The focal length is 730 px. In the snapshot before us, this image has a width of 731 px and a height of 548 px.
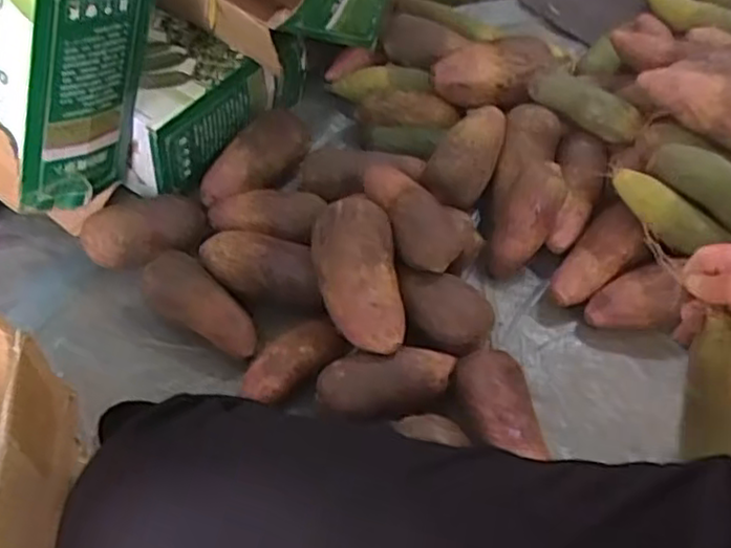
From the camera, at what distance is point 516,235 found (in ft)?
2.825

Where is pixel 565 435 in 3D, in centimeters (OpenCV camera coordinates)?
(21.1, 17.0, 76.8)

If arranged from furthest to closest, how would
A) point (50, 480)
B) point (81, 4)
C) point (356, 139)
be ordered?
point (356, 139) > point (81, 4) > point (50, 480)

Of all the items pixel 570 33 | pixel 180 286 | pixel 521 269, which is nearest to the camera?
pixel 180 286

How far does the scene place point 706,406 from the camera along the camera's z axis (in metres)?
0.573

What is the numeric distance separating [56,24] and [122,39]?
82 millimetres

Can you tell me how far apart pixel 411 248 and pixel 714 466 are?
44.4 cm

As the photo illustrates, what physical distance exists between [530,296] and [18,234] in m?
0.614

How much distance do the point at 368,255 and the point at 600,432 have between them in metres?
0.309

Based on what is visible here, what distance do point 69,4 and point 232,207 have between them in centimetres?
29.1

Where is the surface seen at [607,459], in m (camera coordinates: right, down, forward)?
(0.252, 0.193, 0.758)

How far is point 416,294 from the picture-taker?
2.538 ft

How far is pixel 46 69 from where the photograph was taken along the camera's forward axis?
0.659m

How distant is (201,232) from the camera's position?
854 millimetres

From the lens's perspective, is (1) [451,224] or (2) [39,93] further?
(1) [451,224]

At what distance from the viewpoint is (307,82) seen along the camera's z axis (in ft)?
3.451

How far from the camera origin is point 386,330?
0.718 m

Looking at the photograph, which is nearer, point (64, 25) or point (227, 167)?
point (64, 25)

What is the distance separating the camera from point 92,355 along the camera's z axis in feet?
2.551

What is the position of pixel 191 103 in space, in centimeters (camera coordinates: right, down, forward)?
(-20.0, -19.6, 83.3)

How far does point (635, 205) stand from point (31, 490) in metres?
0.692

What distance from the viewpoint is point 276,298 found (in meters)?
0.795

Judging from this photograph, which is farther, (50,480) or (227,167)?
(227,167)
